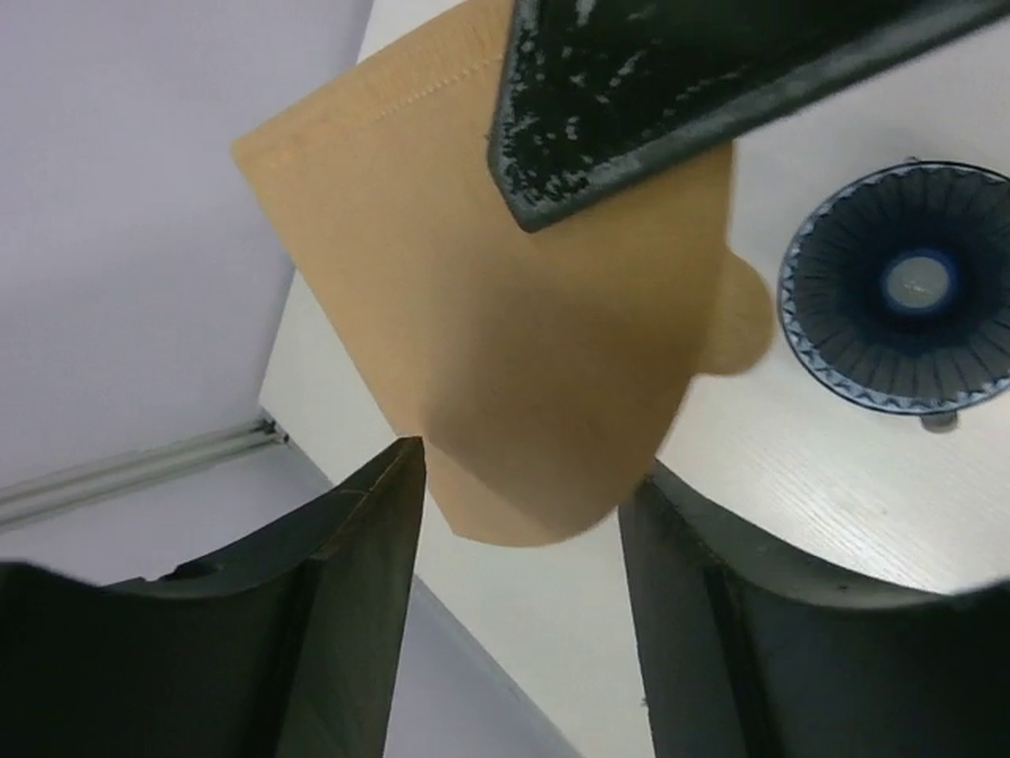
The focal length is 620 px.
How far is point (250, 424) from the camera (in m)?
0.805
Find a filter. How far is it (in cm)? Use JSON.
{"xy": [895, 272], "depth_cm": 29.7}
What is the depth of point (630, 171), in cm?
7.3
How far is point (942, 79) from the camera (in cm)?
33.7
